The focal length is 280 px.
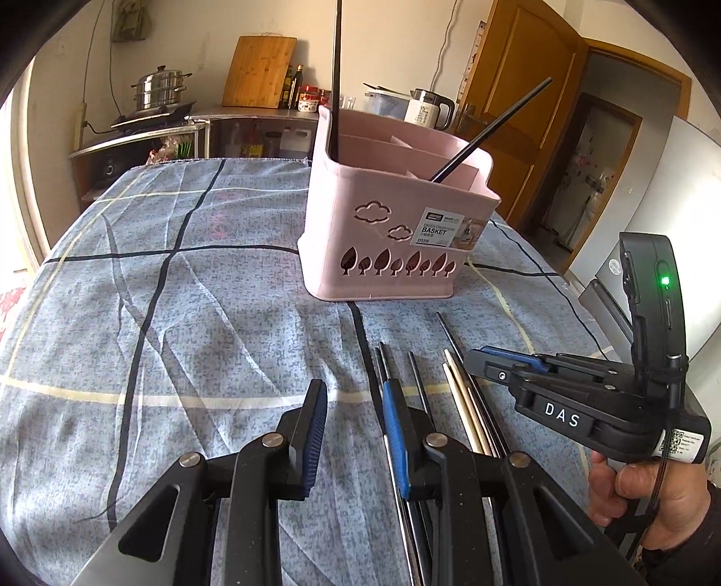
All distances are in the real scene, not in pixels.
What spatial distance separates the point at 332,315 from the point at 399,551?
6.56 inches

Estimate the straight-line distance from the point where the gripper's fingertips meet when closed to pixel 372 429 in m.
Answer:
0.04

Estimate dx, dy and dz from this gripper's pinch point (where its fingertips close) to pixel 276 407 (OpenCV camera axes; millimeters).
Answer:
(-47, 18, 19)

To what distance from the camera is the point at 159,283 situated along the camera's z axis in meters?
0.19

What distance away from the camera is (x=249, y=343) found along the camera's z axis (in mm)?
176

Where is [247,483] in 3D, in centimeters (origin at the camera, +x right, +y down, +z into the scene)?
(-2.9, 4.4, 5.9)

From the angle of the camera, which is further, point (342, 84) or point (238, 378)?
point (342, 84)

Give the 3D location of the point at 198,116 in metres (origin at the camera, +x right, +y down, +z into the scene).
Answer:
(-0.630, -0.789, 0.750)

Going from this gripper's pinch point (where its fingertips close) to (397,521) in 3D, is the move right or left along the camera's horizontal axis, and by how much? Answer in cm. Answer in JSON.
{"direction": "right", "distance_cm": 2.2}

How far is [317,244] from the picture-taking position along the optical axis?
206 mm

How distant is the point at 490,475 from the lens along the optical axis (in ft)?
0.22

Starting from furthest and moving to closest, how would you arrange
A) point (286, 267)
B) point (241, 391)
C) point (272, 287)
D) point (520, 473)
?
point (286, 267), point (272, 287), point (241, 391), point (520, 473)

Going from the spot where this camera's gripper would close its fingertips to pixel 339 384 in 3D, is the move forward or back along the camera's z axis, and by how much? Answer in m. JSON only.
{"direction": "forward", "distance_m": 0.040}

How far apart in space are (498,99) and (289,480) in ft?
5.44

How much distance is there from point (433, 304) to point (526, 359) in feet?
0.34

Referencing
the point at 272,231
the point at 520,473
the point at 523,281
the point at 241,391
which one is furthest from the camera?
the point at 523,281

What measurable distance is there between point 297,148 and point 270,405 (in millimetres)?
1452

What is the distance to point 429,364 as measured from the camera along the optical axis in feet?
0.65

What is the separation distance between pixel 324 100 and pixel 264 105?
318 millimetres

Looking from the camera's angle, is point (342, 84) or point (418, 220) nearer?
point (418, 220)

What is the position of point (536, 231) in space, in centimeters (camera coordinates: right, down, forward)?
(218.7, -103.4, 276.0)

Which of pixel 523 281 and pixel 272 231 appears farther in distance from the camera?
pixel 523 281

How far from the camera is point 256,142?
3.818 ft

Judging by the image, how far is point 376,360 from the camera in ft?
0.62

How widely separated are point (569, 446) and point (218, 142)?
154.1 cm

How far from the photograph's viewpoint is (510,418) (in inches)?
7.02

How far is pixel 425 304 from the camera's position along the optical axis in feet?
0.80
